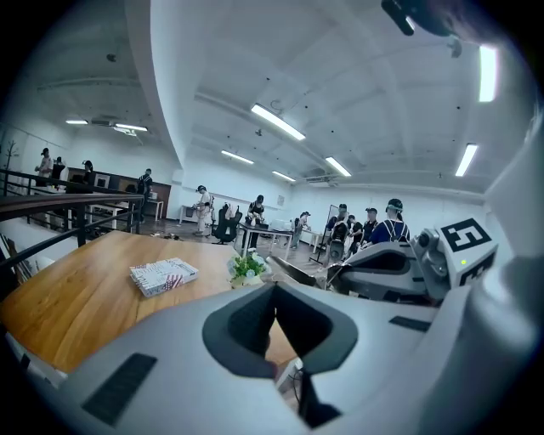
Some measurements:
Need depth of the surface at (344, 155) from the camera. 3.53 meters
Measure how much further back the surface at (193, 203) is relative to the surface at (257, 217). 1.57 meters
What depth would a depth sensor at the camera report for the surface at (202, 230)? 3.61 meters
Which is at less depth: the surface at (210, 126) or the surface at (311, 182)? The surface at (210, 126)
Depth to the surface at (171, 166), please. 3.82 meters
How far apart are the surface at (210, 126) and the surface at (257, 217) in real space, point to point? 3.08 meters
